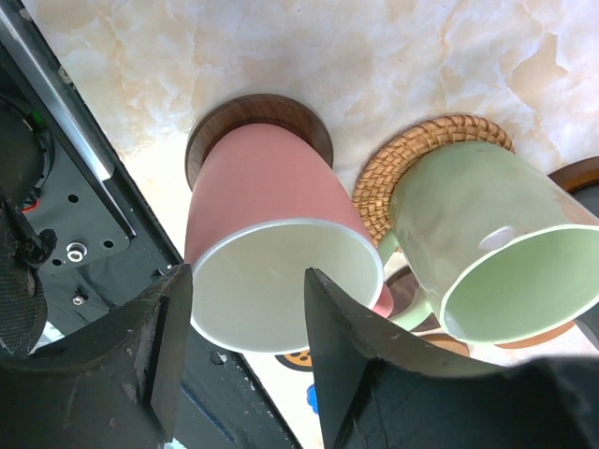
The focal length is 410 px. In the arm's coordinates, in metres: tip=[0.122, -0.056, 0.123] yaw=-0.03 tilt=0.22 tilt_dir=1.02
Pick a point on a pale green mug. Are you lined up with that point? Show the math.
Pale green mug: pixel (517, 259)
Going straight down, the gripper lands at: (224, 143)
Error right in the picture ≈ 0.171 m
Error up in the picture ≈ -0.058 m
Picture right, in the arm's axes = (cos(yaw), sin(yaw)) = (cos(-0.03), sin(-0.03)) = (1.000, -0.030)
Picture up, in the arm's axes = (-sin(yaw), cos(yaw)) = (0.030, 1.000)
Move = error right × picture right + error up × picture up = 0.171 × (1.000, -0.030) + (-0.058) × (0.030, 1.000) = (0.169, -0.063) m
Target = tip + move = (0.122, -0.056) + (0.169, -0.063) = (0.291, -0.119) m
Distance to move = √(0.169² + (-0.063)²) = 0.180 m
Lined up (within 0.02 m)? 0.180 ≥ 0.02, so no
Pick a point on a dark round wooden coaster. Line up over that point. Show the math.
Dark round wooden coaster: pixel (258, 108)
Going straight down, the gripper lands at: (224, 143)
Error right in the picture ≈ 0.019 m
Error up in the picture ≈ 0.021 m
Picture right, in the arm's axes = (cos(yaw), sin(yaw)) = (cos(-0.03), sin(-0.03)) = (1.000, -0.030)
Picture up, in the arm's axes = (-sin(yaw), cos(yaw)) = (0.030, 1.000)
Move = error right × picture right + error up × picture up = 0.019 × (1.000, -0.030) + 0.021 × (0.030, 1.000) = (0.020, 0.020) m
Target = tip + move = (0.122, -0.056) + (0.020, 0.020) = (0.142, -0.036) m
Distance to move = √(0.020² + 0.020²) = 0.028 m
Lined up already (within 0.02 m)? 0.028 ≥ 0.02, so no
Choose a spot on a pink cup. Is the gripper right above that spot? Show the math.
Pink cup: pixel (271, 166)
Going straight down, the gripper lands at: (224, 143)
Error right in the picture ≈ 0.016 m
Error up in the picture ≈ 0.022 m, ignoring height (the point only appears below the landing spot because of the viewpoint)
Picture right, in the arm's axes = (cos(yaw), sin(yaw)) = (cos(-0.03), sin(-0.03)) = (1.000, -0.030)
Picture up, in the arm's axes = (-sin(yaw), cos(yaw)) = (0.030, 1.000)
Move = error right × picture right + error up × picture up = 0.016 × (1.000, -0.030) + 0.022 × (0.030, 1.000) = (0.017, 0.022) m
Target = tip + move = (0.122, -0.056) + (0.017, 0.022) = (0.139, -0.034) m
Distance to move = √(0.017² + 0.022²) = 0.028 m
Lined up (within 0.02 m)? 0.028 ≥ 0.02, so no
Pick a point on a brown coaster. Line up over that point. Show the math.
Brown coaster: pixel (448, 130)
Going straight down, the gripper lands at: (224, 143)
Error right in the picture ≈ 0.134 m
Error up in the picture ≈ 0.003 m
Picture right, in the arm's axes = (cos(yaw), sin(yaw)) = (cos(-0.03), sin(-0.03)) = (1.000, -0.030)
Picture up, in the arm's axes = (-sin(yaw), cos(yaw)) = (0.030, 1.000)
Move = error right × picture right + error up × picture up = 0.134 × (1.000, -0.030) + 0.003 × (0.030, 1.000) = (0.134, -0.001) m
Target = tip + move = (0.122, -0.056) + (0.134, -0.001) = (0.256, -0.057) m
Distance to move = √(0.134² + (-0.001)²) = 0.134 m
Lined up already (within 0.02 m)? 0.134 ≥ 0.02, so no
